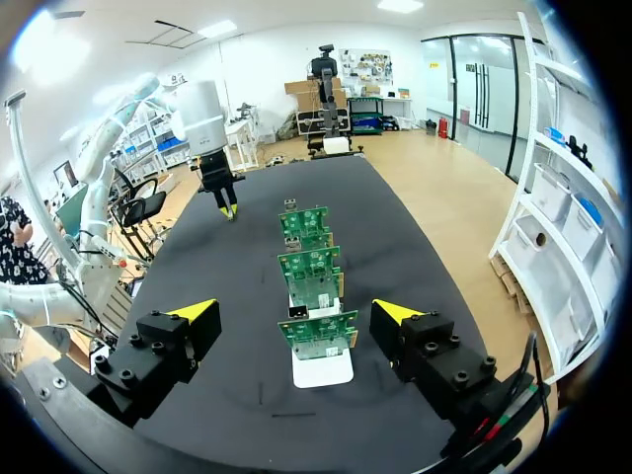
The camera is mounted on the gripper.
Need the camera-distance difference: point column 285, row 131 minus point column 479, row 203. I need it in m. Roughly 2.00 m.
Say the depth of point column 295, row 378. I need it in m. Roughly 0.22 m.
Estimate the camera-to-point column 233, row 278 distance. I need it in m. Roughly 0.39 m.
